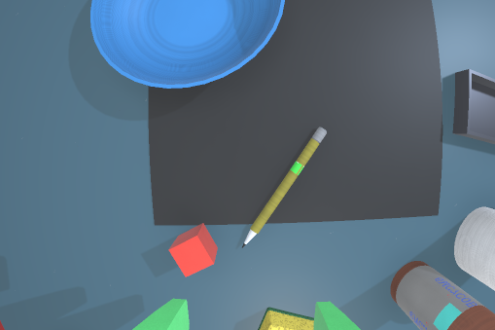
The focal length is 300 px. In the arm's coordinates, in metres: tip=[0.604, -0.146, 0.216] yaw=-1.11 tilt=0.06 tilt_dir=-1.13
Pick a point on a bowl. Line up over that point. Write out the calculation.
Bowl: at (185, 18)
Where the gripper would land: (247, 232)
Gap right in the image ≈ -0.060 m
Gap up in the image ≈ 0.206 m
Image right, in the arm's axes = (cos(yaw), sin(yaw)) = (cos(-1.11), sin(-1.11)) = (0.445, -0.896)
Image up, in the arm's axes = (-sin(yaw), cos(yaw)) = (0.896, 0.445)
Move = gap right × image right + gap up × image up = -0.060 × (0.445, -0.896) + 0.206 × (0.896, 0.445) = (0.158, 0.145) m
Target = tip + move = (0.604, -0.146) + (0.158, 0.145) = (0.762, -0.001) m
Length of the move = √(0.158² + 0.145²) = 0.214 m
Lined up to begin with (within 0.02 m)? 0.214 ≥ 0.02, so no
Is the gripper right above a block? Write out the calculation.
Block: at (194, 250)
Where the gripper would land: (247, 232)
Gap right in the image ≈ -0.045 m
Gap up in the image ≈ -0.005 m
Image right, in the arm's axes = (cos(yaw), sin(yaw)) = (cos(-1.11), sin(-1.11)) = (0.445, -0.896)
Image up, in the arm's axes = (-sin(yaw), cos(yaw)) = (0.896, 0.445)
Move = gap right × image right + gap up × image up = -0.045 × (0.445, -0.896) + (-0.005) × (0.896, 0.445) = (-0.025, 0.038) m
Target = tip + move = (0.604, -0.146) + (-0.025, 0.038) = (0.579, -0.108) m
Length of the move = √((-0.025)² + 0.038²) = 0.045 m
Lined up (within 0.02 m)? 0.045 ≥ 0.02, so no
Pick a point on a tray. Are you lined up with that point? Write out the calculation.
Tray: at (490, 110)
Where the gripper would land: (247, 232)
Gap right in the image ≈ 0.287 m
Gap up in the image ≈ 0.138 m
Image right, in the arm's axes = (cos(yaw), sin(yaw)) = (cos(-1.11), sin(-1.11)) = (0.445, -0.896)
Image up, in the arm's axes = (-sin(yaw), cos(yaw)) = (0.896, 0.445)
Move = gap right × image right + gap up × image up = 0.287 × (0.445, -0.896) + 0.138 × (0.896, 0.445) = (0.251, -0.196) m
Target = tip + move = (0.604, -0.146) + (0.251, -0.196) = (0.855, -0.342) m
Length of the move = √(0.251² + (-0.196)²) = 0.318 m
Lined up (within 0.02 m)? 0.318 ≥ 0.02, so no
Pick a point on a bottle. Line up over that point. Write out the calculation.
Bottle: at (459, 327)
Where the gripper would land: (247, 232)
Gap right in the image ≈ 0.167 m
Gap up in the image ≈ -0.051 m
Image right, in the arm's axes = (cos(yaw), sin(yaw)) = (cos(-1.11), sin(-1.11)) = (0.445, -0.896)
Image up, in the arm's axes = (-sin(yaw), cos(yaw)) = (0.896, 0.445)
Move = gap right × image right + gap up × image up = 0.167 × (0.445, -0.896) + (-0.051) × (0.896, 0.445) = (0.029, -0.172) m
Target = tip + move = (0.604, -0.146) + (0.029, -0.172) = (0.633, -0.318) m
Length of the move = √(0.029² + (-0.172)²) = 0.174 m
Lined up to begin with (within 0.02 m)? 0.174 ≥ 0.02, so no
